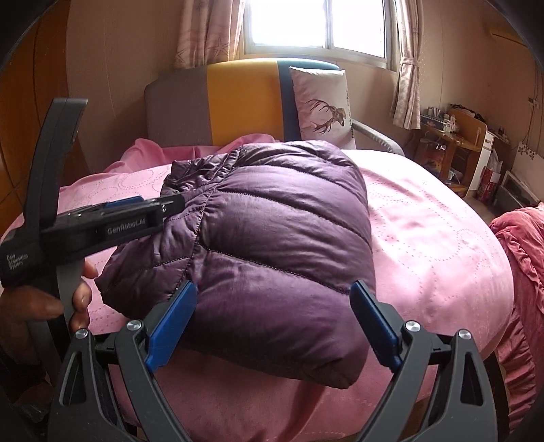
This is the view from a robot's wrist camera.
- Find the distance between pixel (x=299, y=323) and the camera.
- ~102 mm
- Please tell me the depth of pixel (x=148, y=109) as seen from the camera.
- ~881 mm
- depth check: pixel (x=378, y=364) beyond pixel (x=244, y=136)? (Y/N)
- N
